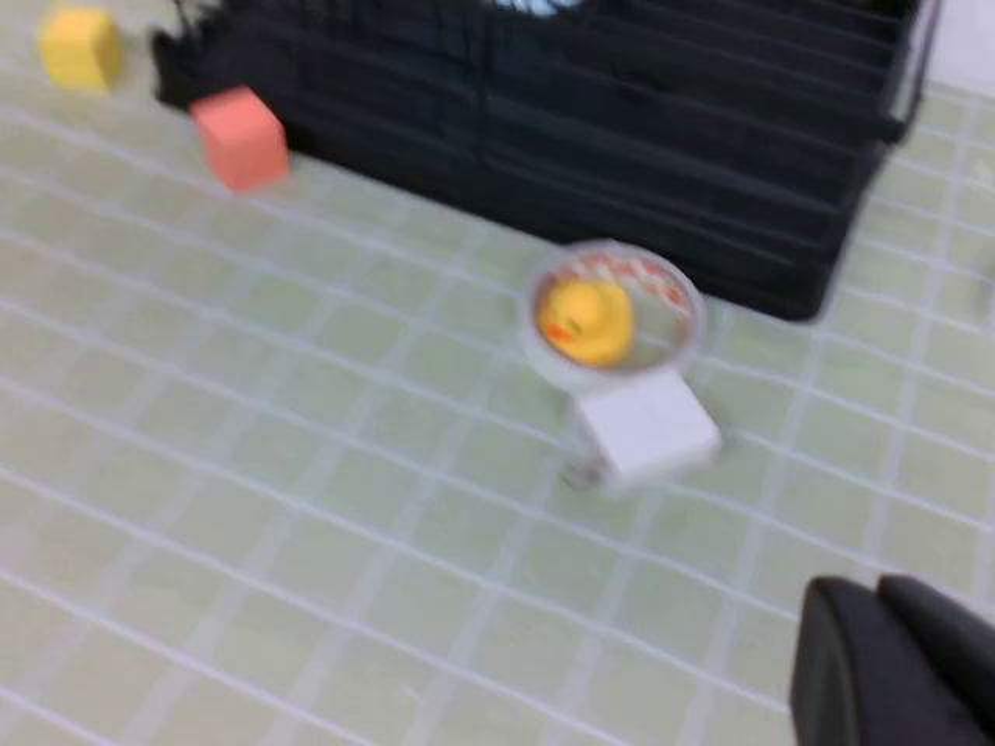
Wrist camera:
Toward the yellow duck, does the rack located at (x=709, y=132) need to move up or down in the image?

down

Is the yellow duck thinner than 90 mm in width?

yes

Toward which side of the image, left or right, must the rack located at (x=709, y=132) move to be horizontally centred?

left

